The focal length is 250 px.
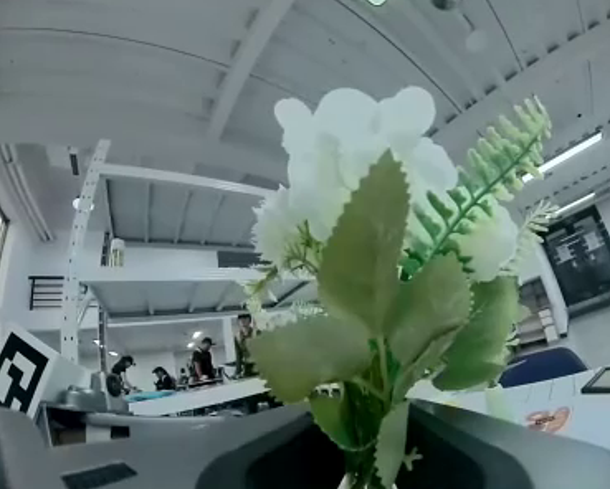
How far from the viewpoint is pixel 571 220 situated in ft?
11.510

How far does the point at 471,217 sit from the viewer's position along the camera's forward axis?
7.6 cm

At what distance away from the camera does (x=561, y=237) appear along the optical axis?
145.10 inches

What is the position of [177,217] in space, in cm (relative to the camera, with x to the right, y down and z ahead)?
(-68.4, -15.2, 133.9)

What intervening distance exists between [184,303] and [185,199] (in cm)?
52.0

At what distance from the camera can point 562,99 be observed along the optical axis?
5.582 feet

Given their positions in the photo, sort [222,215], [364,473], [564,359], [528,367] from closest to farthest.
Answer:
[364,473], [564,359], [528,367], [222,215]

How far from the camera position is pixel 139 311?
1257mm

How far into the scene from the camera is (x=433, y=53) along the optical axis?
1575 mm

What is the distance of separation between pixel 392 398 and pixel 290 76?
2.158 metres

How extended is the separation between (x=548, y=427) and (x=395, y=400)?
2.049 ft

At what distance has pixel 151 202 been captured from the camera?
1.187 metres

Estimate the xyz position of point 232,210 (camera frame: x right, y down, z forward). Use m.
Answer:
(-0.398, -0.186, 1.396)

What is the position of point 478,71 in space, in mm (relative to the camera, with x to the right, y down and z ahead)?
(1427, -1619, 1674)

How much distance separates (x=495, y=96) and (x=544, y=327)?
14.033ft

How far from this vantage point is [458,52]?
60.48 inches

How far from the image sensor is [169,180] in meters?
1.062

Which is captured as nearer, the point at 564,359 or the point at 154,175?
the point at 564,359

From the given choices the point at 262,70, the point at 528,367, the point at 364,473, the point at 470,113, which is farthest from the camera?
the point at 470,113

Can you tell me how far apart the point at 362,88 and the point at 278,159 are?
3.178 feet

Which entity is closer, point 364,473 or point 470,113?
point 364,473

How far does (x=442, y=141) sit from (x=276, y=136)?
167.2cm

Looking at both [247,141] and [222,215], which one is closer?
[222,215]
